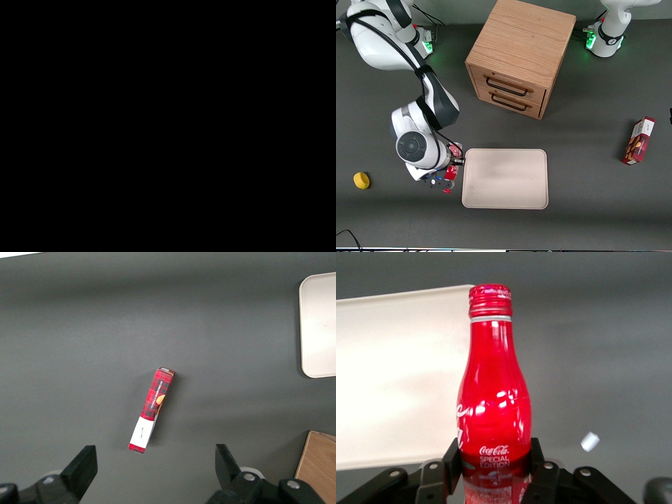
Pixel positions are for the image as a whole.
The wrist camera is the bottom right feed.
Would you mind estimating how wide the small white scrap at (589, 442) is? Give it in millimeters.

34 millimeters

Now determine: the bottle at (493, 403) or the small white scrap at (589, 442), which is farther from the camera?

the small white scrap

